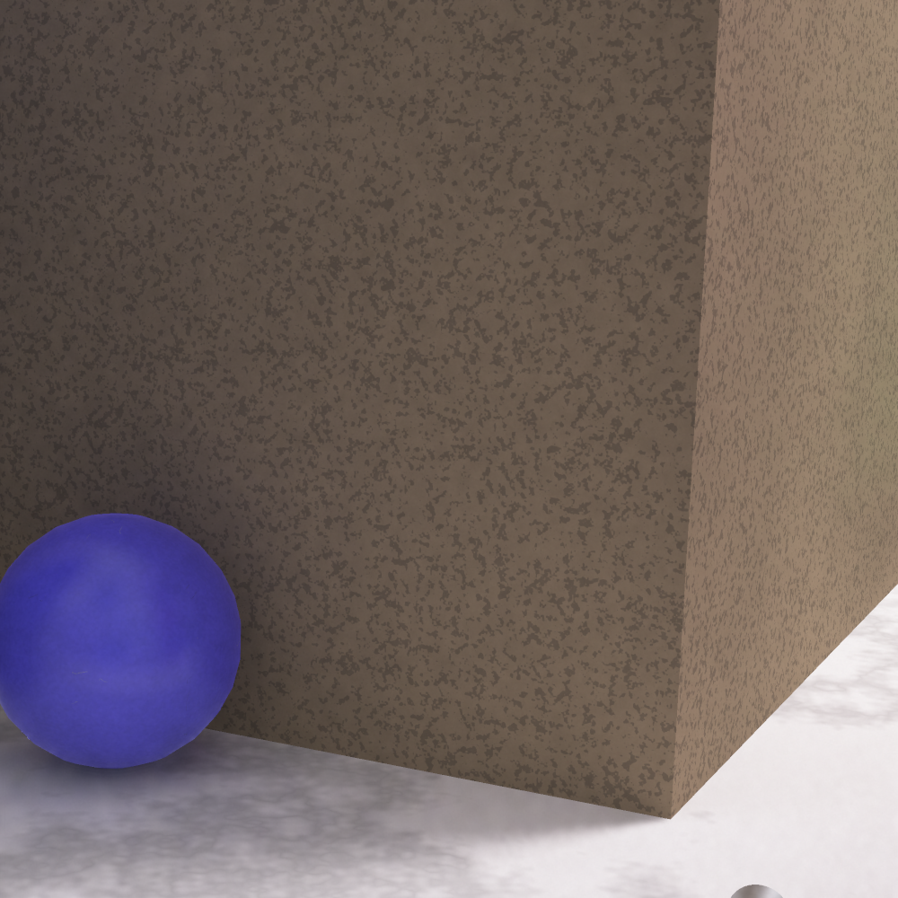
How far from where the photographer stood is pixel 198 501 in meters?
0.338

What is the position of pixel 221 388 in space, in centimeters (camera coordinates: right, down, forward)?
(-4.0, -1.1, 33.3)

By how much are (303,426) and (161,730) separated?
0.187ft

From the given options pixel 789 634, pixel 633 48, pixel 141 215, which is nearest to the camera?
pixel 633 48

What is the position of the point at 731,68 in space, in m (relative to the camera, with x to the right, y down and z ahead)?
(0.044, -0.059, 0.295)

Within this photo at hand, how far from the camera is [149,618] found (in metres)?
0.304

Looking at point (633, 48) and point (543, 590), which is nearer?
point (633, 48)

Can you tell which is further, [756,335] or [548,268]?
[756,335]

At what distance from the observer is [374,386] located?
32.0cm

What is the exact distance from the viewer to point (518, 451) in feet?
1.019

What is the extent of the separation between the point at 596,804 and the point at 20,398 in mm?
129

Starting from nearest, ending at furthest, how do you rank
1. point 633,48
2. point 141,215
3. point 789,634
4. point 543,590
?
point 633,48 → point 543,590 → point 141,215 → point 789,634

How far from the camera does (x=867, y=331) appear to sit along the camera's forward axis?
1.332ft

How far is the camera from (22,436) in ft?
1.156

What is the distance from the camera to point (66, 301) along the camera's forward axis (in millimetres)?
344

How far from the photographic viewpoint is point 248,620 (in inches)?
13.29

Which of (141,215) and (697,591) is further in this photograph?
(141,215)

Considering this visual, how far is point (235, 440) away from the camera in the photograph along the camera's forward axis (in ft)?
1.093

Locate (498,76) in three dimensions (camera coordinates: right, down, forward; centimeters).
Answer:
(0.8, -5.9, 30.2)

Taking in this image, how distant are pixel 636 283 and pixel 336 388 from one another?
0.186 ft

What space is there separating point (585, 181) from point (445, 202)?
24mm

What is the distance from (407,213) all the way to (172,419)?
0.059 m

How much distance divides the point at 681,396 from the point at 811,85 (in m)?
0.076
